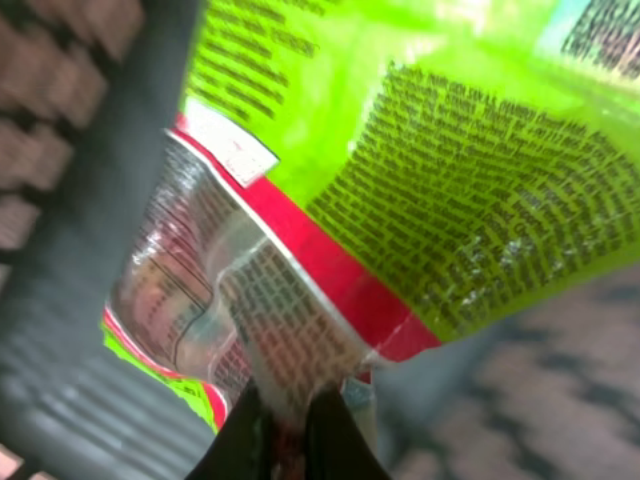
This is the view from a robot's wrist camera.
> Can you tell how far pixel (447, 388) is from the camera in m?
0.269
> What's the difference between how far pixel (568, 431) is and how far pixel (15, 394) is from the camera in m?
0.041
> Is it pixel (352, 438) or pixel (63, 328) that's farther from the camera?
pixel (63, 328)
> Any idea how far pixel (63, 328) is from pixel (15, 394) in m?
0.048
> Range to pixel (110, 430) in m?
0.255
